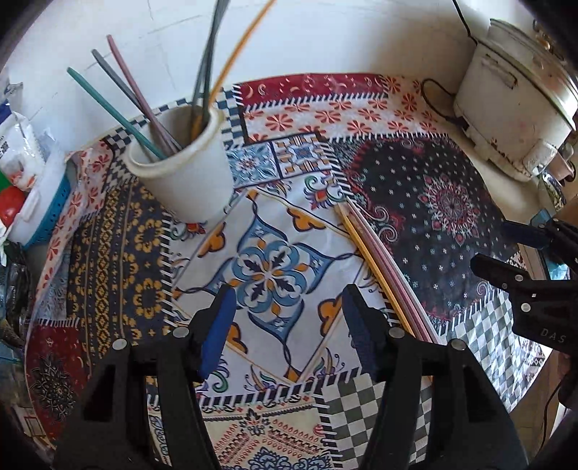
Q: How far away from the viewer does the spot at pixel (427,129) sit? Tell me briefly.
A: Roughly 30.0 centimetres.
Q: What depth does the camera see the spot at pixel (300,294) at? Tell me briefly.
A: I'd estimate 19.0 centimetres.
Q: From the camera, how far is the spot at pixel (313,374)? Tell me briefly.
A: Roughly 15.8 centimetres from the viewpoint.
